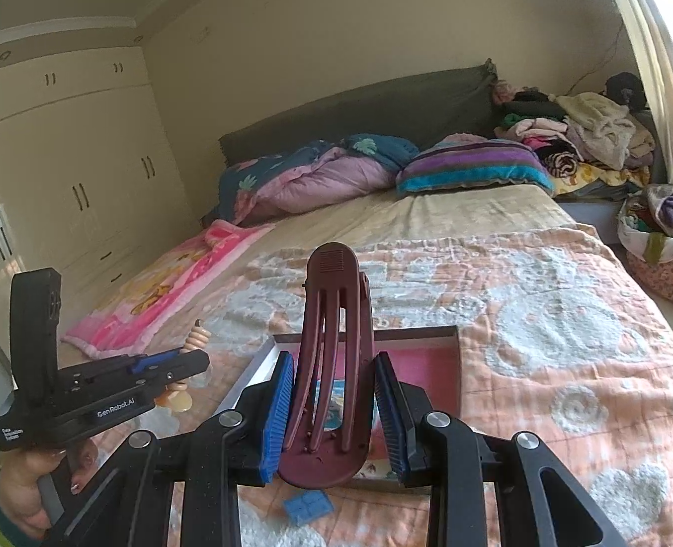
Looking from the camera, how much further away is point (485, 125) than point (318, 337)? 58.9 inches
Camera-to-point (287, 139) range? 83.6 inches
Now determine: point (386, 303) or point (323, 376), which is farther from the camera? point (386, 303)
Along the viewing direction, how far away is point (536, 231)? 23.3 inches
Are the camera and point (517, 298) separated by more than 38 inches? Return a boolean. false
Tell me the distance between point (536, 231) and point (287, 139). 77.4 inches
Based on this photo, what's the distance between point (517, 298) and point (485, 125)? 65.4 inches
